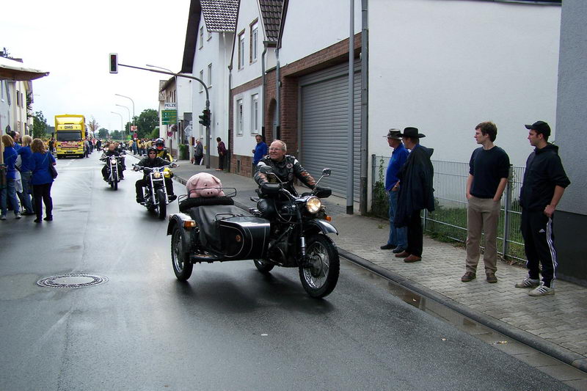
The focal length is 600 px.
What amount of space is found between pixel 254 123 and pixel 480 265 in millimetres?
18699

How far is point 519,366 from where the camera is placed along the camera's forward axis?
4.71 meters

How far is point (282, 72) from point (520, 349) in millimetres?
16685

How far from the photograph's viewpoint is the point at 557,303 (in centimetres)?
629

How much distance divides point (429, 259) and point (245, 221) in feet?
10.8

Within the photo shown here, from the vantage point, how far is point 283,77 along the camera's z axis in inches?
812

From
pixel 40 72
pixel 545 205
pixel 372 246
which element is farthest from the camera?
pixel 40 72

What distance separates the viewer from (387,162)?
521 inches

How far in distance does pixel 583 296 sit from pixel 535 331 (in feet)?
4.94

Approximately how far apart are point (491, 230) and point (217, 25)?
28.8 metres

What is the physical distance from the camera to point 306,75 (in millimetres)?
19625

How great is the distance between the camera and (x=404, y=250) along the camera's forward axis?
9.09m

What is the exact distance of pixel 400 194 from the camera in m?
8.58

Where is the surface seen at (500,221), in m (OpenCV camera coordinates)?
(3.02, 0.39, 8.80)

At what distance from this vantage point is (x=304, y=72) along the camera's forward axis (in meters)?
19.2

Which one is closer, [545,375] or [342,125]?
[545,375]

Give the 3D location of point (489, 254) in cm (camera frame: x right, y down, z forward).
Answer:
(235, 72, 723)

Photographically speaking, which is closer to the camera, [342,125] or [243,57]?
[342,125]

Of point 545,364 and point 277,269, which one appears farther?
point 277,269

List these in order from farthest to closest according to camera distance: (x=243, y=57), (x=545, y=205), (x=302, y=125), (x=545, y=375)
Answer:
(x=243, y=57)
(x=302, y=125)
(x=545, y=205)
(x=545, y=375)

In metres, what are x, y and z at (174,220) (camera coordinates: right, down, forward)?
(-1.53, 0.32, 7.72)

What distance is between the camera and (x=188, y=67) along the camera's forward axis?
44.7 m

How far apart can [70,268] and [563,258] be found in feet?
20.6
